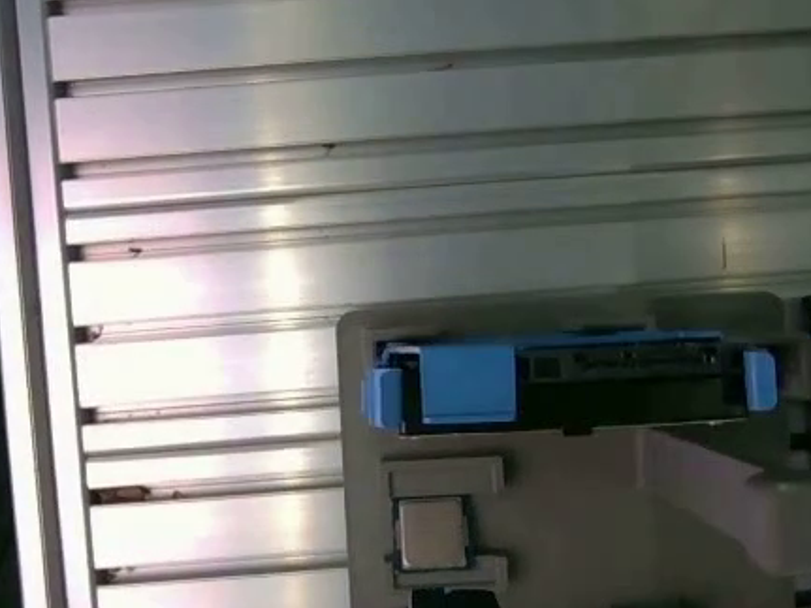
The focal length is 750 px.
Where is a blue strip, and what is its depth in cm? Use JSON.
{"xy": [757, 360], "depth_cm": 20.2}
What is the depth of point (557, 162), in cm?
36.5
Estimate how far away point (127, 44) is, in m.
0.362
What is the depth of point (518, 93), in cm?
36.4
